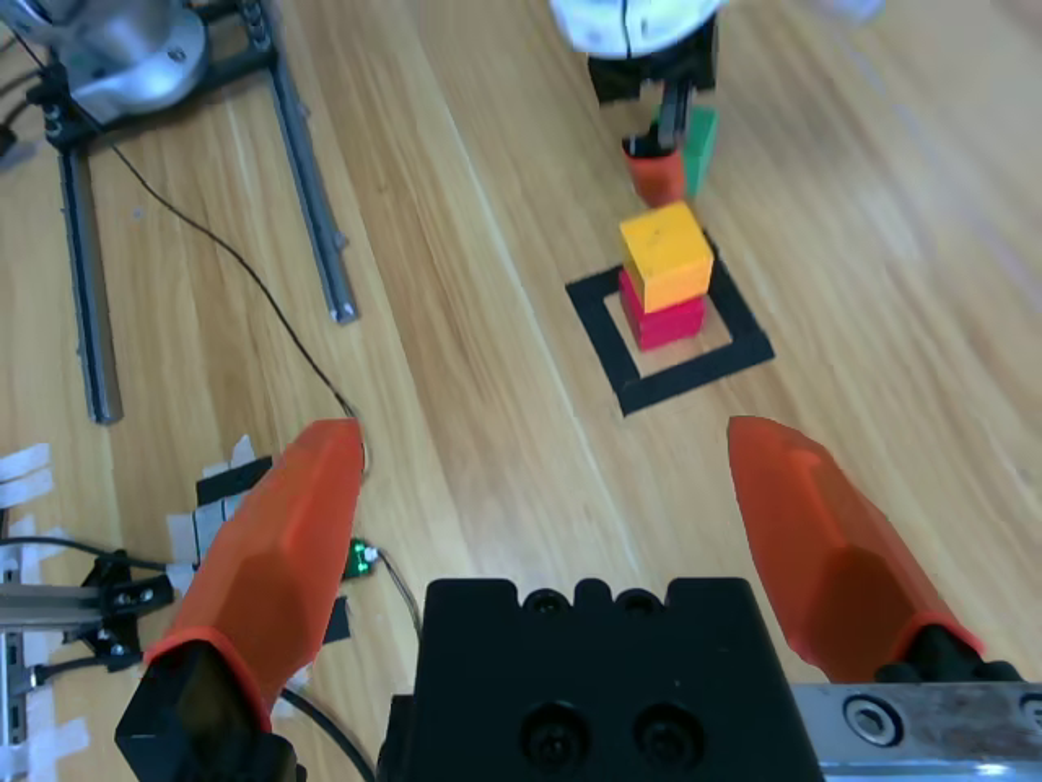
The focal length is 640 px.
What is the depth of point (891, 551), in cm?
9.8
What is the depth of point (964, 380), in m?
0.37
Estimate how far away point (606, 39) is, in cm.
30.3
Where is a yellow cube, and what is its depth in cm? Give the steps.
Position in the image: (671, 253)
Edges: (652, 213), (683, 300)
Size in pixels = √((683 - 652)² + (300 - 213)²) = 92 px
Actual size ≈ 5.1 cm
Distance from the camera = focal length × actual size / size in pixels = 640 × 5.1 / 92 = 35.5 cm
